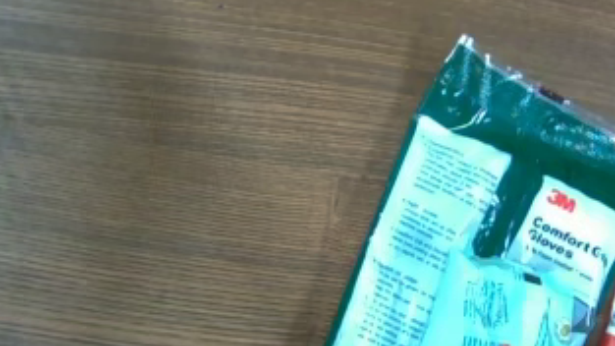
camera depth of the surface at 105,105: 30.8 cm.
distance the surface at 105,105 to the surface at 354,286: 15.0 cm.
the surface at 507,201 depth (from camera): 32.9 cm.
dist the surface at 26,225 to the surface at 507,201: 23.7 cm.
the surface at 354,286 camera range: 30.9 cm.
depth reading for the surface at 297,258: 32.1 cm.
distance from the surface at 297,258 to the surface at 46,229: 12.2 cm.
